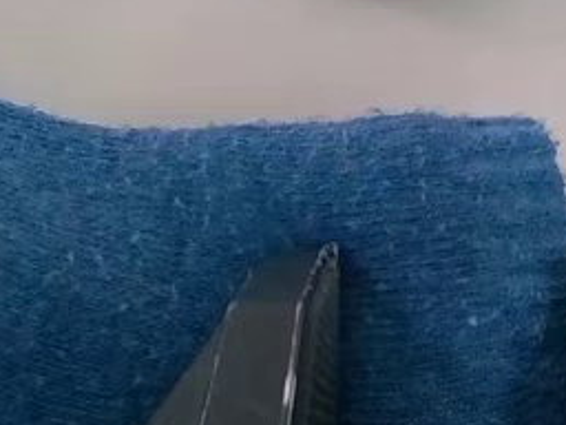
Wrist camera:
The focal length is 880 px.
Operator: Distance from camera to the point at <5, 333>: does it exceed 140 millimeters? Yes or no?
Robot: no
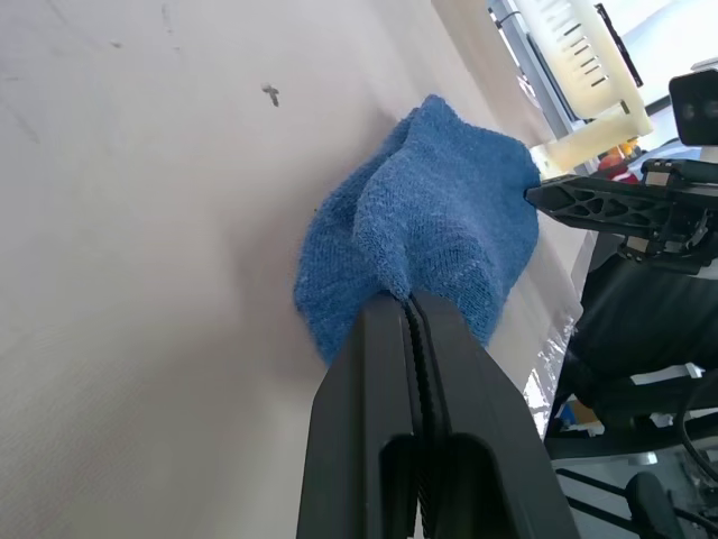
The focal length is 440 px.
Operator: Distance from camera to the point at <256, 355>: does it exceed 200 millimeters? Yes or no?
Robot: no
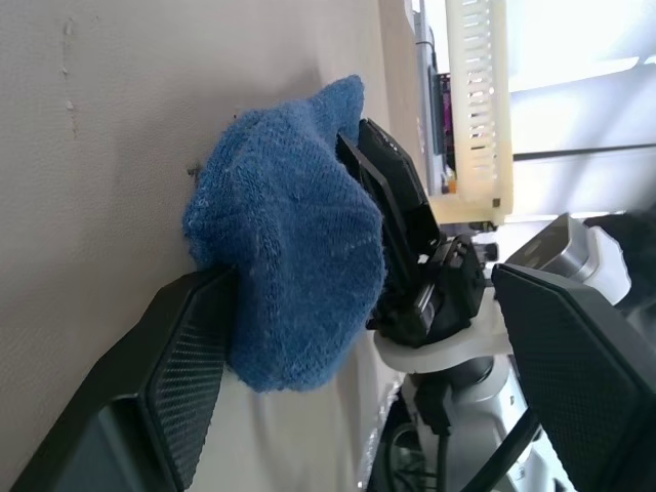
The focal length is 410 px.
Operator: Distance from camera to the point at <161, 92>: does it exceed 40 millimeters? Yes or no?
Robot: yes
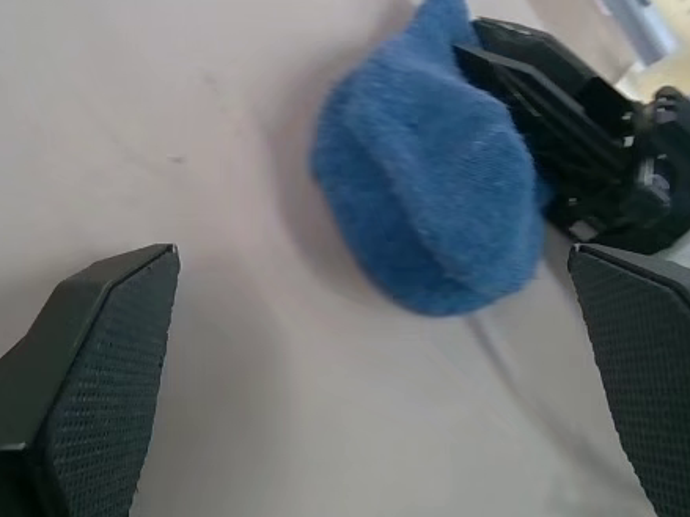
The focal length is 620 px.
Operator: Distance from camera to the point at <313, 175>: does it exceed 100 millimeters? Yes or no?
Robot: yes
